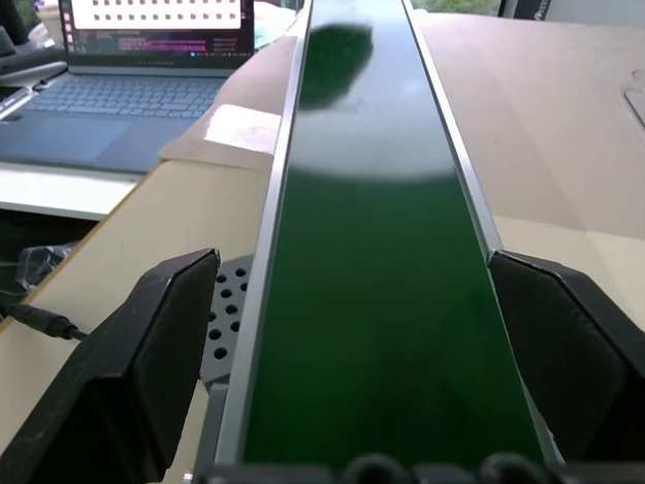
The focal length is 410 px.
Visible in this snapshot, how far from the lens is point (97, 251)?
0.26 meters

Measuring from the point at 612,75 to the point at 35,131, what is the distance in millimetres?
672

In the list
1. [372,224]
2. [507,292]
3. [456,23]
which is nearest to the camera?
[507,292]

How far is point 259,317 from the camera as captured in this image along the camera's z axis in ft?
0.41

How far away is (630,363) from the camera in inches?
2.38

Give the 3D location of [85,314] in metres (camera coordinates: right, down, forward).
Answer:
(-0.131, 0.040, 0.221)

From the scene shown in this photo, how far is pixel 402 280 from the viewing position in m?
0.13

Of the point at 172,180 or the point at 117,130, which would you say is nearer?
the point at 172,180

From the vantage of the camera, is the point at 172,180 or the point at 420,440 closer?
the point at 420,440

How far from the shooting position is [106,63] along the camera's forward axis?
63.8cm

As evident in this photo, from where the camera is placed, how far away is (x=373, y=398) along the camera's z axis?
0.354 feet

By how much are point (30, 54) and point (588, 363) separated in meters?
0.91

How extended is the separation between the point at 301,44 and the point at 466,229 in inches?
7.13

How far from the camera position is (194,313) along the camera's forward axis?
0.275 ft

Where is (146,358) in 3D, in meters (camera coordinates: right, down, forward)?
(-0.027, 0.018, 0.062)

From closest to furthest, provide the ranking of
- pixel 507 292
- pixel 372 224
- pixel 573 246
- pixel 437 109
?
pixel 507 292
pixel 372 224
pixel 437 109
pixel 573 246

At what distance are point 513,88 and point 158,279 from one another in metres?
0.40

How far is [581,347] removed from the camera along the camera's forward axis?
0.226 ft

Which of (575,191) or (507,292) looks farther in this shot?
(575,191)

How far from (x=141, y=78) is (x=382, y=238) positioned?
62.9 centimetres

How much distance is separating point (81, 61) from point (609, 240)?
0.75m

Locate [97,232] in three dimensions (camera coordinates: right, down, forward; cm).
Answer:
(-15.0, -0.6, 26.8)

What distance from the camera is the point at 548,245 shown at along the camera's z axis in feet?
0.82
